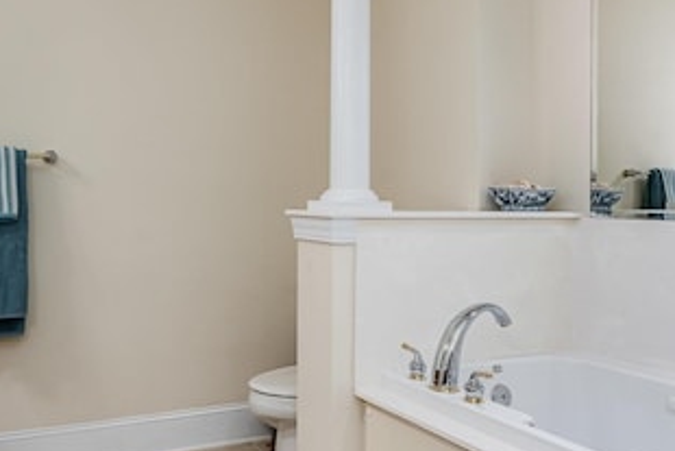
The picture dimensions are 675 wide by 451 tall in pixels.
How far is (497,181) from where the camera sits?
2726 mm

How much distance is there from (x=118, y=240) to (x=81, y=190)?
267 millimetres

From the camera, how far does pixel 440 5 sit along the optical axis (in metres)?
2.78

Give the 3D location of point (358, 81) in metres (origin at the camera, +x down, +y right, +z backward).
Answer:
(-0.48, 0.06, -2.24)

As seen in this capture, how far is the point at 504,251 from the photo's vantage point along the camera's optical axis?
8.14 ft

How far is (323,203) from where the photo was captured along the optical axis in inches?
87.3

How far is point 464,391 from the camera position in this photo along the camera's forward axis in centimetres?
205

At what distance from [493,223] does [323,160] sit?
42.7 inches

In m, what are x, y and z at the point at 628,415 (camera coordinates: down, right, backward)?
(0.61, 0.91, -2.40)

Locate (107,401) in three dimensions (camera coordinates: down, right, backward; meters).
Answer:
(0.75, -0.98, -2.77)

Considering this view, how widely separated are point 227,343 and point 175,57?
1309mm

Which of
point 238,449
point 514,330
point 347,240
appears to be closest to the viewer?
point 347,240

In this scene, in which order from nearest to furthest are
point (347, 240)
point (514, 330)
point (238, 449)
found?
point (347, 240), point (514, 330), point (238, 449)

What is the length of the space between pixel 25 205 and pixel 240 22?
1.29 metres

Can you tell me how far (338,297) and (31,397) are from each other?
4.61ft

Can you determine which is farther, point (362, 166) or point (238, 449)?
point (238, 449)

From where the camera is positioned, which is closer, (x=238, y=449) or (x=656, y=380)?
(x=656, y=380)

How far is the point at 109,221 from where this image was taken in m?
2.75

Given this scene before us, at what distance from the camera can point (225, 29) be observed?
2.99m

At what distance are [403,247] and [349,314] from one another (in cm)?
28

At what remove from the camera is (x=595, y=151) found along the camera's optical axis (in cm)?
262

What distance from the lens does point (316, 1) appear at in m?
3.24

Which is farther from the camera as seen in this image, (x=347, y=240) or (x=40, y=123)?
(x=40, y=123)
